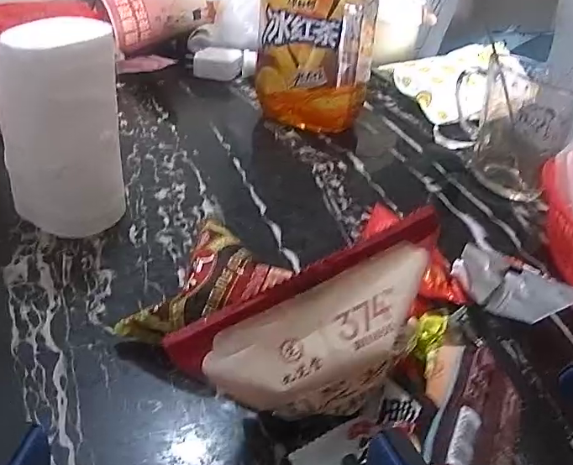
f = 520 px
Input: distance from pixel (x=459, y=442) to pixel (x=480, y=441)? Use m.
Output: ~0.014 m.
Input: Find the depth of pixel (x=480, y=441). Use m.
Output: ~0.178 m.
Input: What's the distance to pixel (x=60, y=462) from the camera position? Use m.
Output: ~0.187 m.
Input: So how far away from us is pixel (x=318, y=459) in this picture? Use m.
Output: ~0.178 m.
